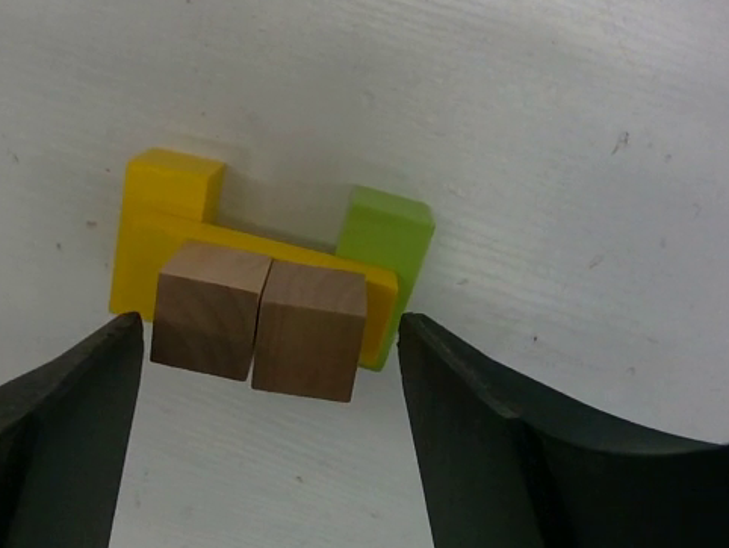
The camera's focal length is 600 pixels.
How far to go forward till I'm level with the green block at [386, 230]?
2.7 centimeters.
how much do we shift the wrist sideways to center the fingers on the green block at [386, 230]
Right: 3.1 centimeters.
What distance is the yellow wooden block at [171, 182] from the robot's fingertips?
4.9 centimeters.
